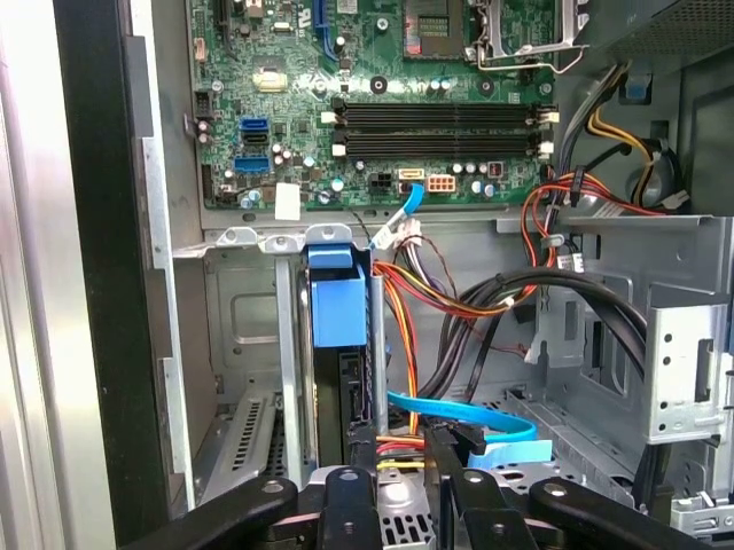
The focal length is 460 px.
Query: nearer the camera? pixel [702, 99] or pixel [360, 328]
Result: pixel [360, 328]
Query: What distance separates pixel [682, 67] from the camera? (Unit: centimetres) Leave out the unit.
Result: 33.1
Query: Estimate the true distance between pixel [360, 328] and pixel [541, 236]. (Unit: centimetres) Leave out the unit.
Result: 21.2
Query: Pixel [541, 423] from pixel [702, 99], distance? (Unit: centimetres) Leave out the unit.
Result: 26.8
